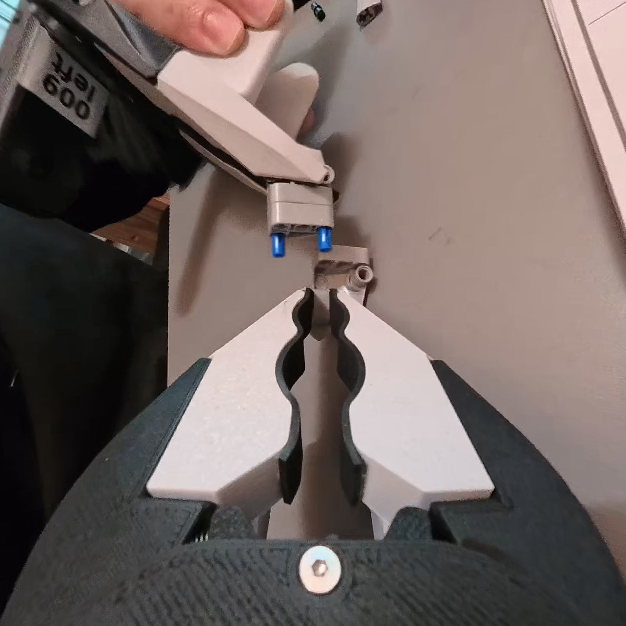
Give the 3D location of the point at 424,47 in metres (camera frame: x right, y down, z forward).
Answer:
(0.052, -0.124, 0.168)

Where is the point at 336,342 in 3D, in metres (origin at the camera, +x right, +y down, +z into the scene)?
(0.011, 0.014, 0.163)

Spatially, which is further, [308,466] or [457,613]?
[308,466]

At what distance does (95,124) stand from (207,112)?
127 millimetres

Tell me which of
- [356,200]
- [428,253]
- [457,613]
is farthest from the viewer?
[356,200]

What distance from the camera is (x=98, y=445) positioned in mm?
258

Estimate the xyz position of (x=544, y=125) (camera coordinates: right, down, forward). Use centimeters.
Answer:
(7.9, -6.3, 12.0)

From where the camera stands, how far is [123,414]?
27.4 cm

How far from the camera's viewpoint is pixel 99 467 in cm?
6.7

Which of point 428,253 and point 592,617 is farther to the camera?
point 428,253

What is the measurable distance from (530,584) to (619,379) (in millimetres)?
69

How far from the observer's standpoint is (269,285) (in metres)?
0.210

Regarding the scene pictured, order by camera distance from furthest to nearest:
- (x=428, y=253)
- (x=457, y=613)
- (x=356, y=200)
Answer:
(x=356, y=200) > (x=428, y=253) > (x=457, y=613)

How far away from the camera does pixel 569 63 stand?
0.118 metres

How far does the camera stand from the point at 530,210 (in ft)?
0.382

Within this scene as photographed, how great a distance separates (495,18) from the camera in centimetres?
14.4

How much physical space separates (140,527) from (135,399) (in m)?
0.252

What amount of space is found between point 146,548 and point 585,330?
4.57 inches

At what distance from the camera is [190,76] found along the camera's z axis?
0.406 feet

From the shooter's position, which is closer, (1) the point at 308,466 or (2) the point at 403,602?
(2) the point at 403,602

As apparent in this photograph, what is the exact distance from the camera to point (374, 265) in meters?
0.158

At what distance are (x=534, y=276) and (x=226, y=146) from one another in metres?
0.114

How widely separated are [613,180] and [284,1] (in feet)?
0.401
